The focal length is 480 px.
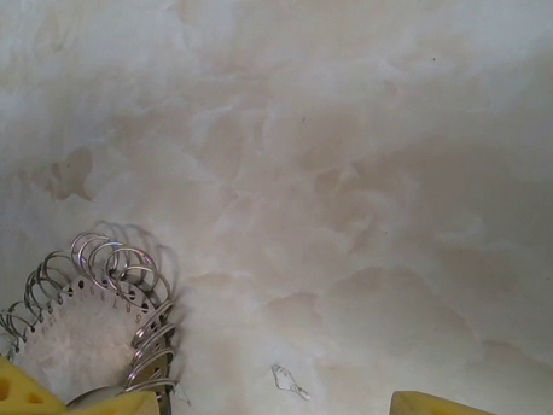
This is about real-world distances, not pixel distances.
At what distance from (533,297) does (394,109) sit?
0.066 metres

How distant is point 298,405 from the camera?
0.496 ft

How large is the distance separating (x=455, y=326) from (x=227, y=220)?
89 millimetres

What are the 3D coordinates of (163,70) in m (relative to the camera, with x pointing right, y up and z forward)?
(-0.050, 0.060, 0.211)

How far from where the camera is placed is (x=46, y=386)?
0.784 ft

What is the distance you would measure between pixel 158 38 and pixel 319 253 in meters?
0.129

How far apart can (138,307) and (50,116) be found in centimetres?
13.2

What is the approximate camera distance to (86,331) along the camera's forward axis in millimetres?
223

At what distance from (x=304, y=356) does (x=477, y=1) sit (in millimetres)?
117

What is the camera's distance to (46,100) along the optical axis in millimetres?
270

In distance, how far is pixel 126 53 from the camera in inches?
9.05

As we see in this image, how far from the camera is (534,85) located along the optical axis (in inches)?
4.85

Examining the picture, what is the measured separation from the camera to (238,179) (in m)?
0.178

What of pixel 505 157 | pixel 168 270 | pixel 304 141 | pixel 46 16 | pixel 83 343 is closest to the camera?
pixel 505 157

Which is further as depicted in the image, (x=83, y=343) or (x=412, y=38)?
(x=83, y=343)

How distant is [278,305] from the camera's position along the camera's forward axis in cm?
16.1

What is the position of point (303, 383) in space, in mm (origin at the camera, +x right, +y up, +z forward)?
(9, -57, 151)

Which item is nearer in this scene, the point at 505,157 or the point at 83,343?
the point at 505,157

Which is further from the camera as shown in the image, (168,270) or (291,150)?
(168,270)

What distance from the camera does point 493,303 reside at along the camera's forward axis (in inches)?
4.79

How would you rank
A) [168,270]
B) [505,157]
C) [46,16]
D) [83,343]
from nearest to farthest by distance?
[505,157]
[168,270]
[83,343]
[46,16]

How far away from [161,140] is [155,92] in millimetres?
23

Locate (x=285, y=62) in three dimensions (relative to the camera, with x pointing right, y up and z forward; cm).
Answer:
(0.3, 5.1, 17.2)
